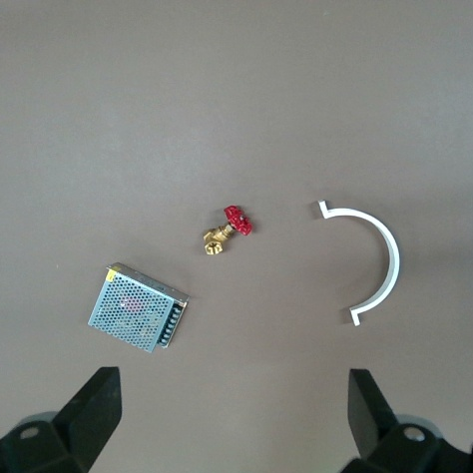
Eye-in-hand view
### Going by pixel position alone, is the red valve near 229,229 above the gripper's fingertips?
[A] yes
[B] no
[A]

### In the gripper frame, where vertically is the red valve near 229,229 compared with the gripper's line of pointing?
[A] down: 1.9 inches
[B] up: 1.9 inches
[B]

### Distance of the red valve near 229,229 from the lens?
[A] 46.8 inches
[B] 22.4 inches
[B]

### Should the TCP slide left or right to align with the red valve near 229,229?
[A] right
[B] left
[B]

